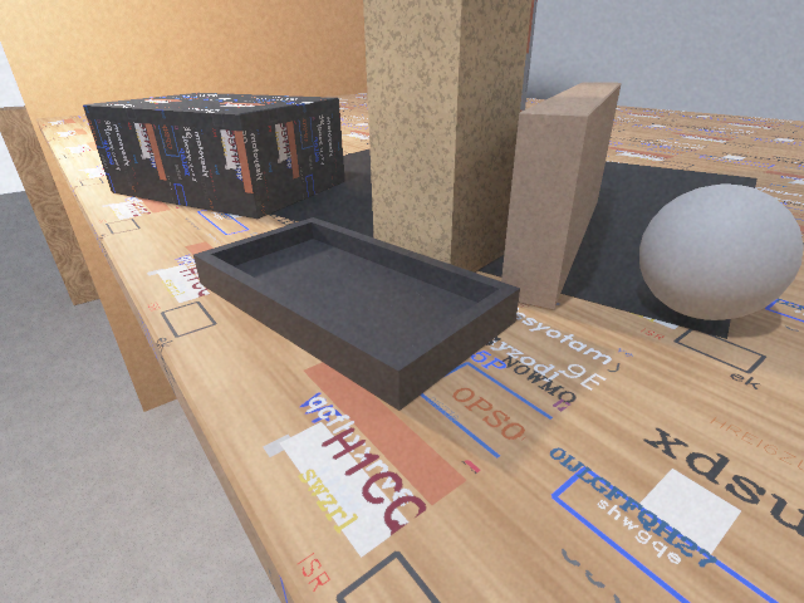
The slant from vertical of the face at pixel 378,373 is 0°.
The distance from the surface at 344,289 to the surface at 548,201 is 11.7 cm.
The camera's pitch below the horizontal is 29°.
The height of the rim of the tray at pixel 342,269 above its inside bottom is 1.2 cm.
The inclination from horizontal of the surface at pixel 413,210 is 90°.
